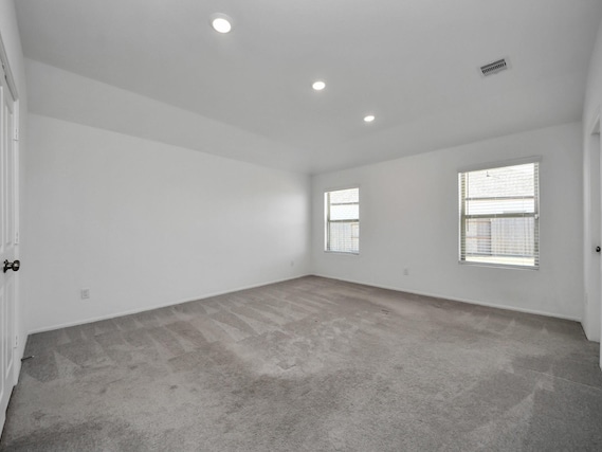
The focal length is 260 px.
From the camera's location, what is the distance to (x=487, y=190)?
415 centimetres

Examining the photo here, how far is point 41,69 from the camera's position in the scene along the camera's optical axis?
251cm

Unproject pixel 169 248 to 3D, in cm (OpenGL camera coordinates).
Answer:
(-209, -35, -410)

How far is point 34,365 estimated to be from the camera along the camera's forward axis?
2.26 m

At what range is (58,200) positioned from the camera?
3.11 m

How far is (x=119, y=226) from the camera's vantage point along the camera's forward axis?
358 centimetres

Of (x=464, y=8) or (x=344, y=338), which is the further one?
(x=344, y=338)

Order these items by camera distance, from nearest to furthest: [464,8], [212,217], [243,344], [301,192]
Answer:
1. [464,8]
2. [243,344]
3. [212,217]
4. [301,192]

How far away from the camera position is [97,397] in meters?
1.86

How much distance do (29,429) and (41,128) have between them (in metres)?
3.11

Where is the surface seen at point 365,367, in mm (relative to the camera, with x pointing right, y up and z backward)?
(555, -1230, -2289)

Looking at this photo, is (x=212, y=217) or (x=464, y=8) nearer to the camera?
(x=464, y=8)

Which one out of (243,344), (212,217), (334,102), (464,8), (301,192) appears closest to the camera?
(464,8)

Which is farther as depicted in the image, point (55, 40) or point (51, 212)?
point (51, 212)

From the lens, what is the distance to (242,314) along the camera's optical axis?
11.9 feet

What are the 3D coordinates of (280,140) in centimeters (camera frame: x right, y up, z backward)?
(-36, 149, -457)

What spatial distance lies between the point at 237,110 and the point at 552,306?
492 centimetres

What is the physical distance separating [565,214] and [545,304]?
1219 mm

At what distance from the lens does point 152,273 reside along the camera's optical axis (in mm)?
3901

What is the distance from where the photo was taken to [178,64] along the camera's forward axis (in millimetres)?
2471

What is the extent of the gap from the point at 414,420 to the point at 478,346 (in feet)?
4.95

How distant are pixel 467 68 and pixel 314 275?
16.2 feet

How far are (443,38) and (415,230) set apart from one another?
323cm
